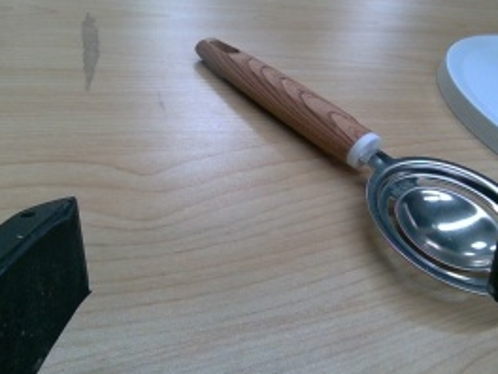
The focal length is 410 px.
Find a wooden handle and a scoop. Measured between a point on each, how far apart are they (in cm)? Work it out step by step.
Wooden handle: pixel (315, 118), depth ≈ 18.7 cm
Scoop: pixel (434, 203), depth ≈ 16.2 cm
Offset across the image ≈ 5.8 cm
Depth offset = 18.7 − 16.2 = 2.5 cm
Total distance = √(offset across the image² + depth offset²) = √(5.8² + 2.5²) = 6.3 cm
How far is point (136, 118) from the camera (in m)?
0.194
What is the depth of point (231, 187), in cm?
17.1
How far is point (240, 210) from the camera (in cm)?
16.3
